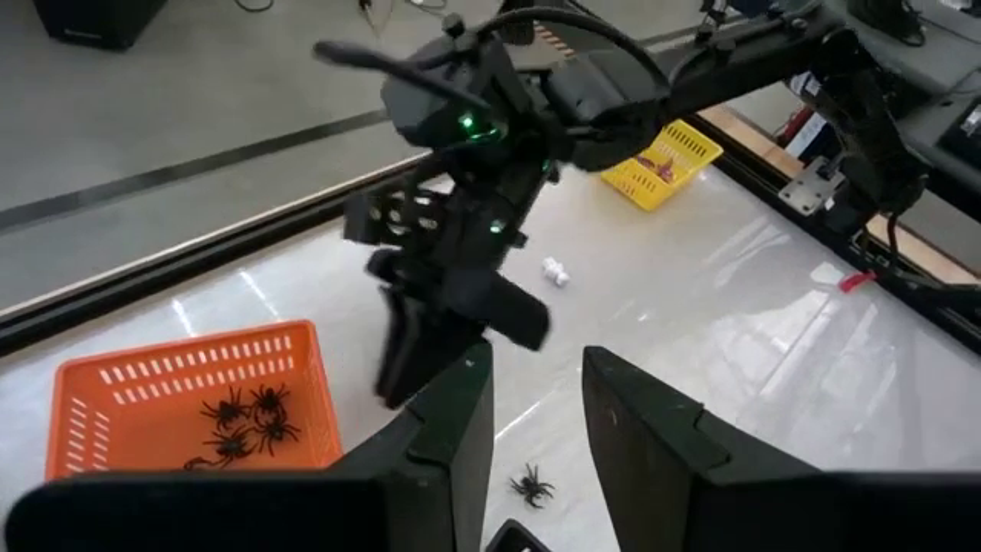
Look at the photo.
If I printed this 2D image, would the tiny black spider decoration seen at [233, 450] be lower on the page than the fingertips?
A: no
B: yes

B

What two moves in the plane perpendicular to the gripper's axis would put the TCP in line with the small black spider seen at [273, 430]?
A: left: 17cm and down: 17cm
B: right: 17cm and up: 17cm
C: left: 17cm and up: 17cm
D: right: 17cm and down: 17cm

A

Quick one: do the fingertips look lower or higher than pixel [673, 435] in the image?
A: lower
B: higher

B

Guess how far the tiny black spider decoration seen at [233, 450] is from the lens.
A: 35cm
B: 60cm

A

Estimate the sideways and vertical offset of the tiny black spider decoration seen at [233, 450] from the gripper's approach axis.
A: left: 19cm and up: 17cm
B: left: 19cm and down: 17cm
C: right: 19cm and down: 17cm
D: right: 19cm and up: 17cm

B

